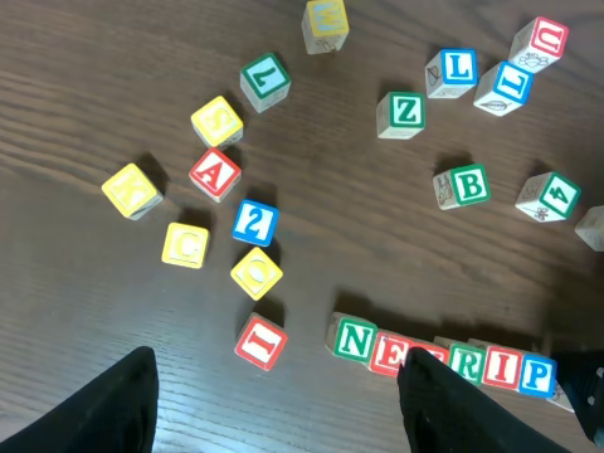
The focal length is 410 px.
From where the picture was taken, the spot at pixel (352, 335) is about 31.4 cm away.
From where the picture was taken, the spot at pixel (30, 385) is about 30.1 cm away.
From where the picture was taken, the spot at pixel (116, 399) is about 7.0 cm away.
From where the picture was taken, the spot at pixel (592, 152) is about 39.2 cm away.
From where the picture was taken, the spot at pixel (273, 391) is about 33.0 cm away.
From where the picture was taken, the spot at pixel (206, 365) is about 32.3 cm away.
